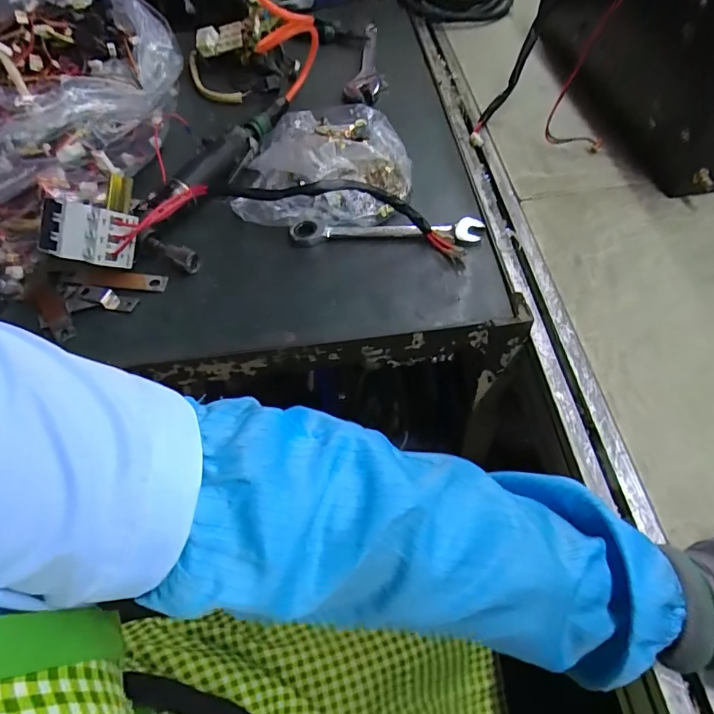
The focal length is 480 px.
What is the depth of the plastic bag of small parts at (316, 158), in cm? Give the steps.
Edges: (247, 165), (412, 165)
Actual size ≈ 19.1 cm
Apparent size = 412 − 247 = 165 px
Distance from the camera = focal length × actual size ÷ apparent size = 480 × 19.1 ÷ 165 = 55.6 cm
